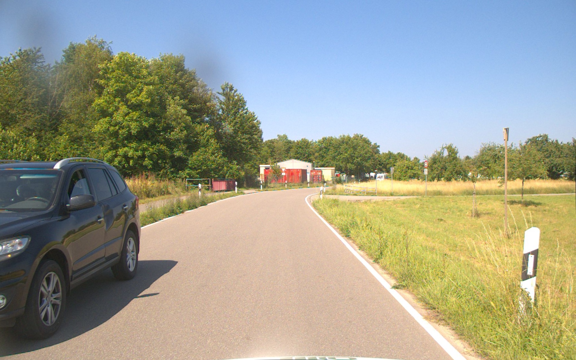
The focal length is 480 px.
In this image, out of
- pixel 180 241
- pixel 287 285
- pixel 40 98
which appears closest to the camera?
pixel 287 285

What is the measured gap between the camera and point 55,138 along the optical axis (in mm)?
43846

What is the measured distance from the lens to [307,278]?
24.2 ft

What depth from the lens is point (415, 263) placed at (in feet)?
23.7

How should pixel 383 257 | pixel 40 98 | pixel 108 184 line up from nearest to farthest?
pixel 108 184 → pixel 383 257 → pixel 40 98

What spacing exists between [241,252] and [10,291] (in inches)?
210

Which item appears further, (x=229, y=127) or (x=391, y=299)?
(x=229, y=127)

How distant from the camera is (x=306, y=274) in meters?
7.69

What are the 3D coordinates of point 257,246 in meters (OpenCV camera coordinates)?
(-0.77, 1.46, 10.69)

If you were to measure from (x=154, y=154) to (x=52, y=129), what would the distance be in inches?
388

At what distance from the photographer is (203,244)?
1106 centimetres

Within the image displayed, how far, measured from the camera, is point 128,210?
24.2ft

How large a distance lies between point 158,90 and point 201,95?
19.3 feet

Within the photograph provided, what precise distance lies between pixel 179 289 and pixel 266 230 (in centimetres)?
750

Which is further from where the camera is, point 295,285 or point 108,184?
point 108,184

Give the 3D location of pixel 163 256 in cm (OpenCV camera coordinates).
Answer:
(-248, 146, 932)

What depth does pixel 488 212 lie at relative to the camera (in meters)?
30.2

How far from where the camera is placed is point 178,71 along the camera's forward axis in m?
53.9

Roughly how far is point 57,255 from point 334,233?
9.18 metres

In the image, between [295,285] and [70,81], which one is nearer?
[295,285]

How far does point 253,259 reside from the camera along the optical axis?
9015 millimetres

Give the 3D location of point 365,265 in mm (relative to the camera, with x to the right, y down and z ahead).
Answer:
(1300, 1495, 8606)

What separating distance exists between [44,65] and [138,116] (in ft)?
43.4
